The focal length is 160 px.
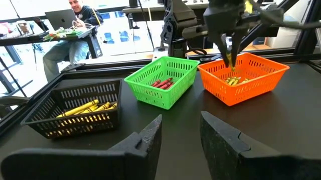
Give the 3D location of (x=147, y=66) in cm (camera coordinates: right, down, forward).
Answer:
(-3.6, -6.2, 39.4)

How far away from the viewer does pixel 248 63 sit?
404 millimetres

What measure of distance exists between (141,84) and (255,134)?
219 mm

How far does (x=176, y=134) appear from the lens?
27.8 centimetres

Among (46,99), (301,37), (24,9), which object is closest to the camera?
(46,99)

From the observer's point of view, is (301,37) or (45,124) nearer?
(45,124)

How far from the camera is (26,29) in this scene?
5.952ft

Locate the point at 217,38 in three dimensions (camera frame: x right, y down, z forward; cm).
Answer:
(10.8, -10.5, 31.8)

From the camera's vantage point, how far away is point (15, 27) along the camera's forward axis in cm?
184.3

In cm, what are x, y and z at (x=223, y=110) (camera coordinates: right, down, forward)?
(12.0, 3.7, 31.9)

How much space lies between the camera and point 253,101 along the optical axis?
1.096 ft

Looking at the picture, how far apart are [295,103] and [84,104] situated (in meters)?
0.431

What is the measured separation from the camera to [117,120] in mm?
287

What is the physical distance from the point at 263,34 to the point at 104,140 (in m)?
0.735

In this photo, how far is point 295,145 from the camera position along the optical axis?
23.8cm

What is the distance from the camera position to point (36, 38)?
62.21 inches

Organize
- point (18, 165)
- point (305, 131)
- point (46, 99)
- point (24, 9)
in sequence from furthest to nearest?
1. point (24, 9)
2. point (46, 99)
3. point (305, 131)
4. point (18, 165)

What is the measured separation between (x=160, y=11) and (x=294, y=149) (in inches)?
29.35

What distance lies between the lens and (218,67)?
1.283 feet

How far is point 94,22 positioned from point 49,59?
734mm

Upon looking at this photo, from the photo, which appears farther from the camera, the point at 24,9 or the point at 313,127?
the point at 24,9

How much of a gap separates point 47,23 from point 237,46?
228.2 centimetres

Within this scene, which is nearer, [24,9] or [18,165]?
[18,165]
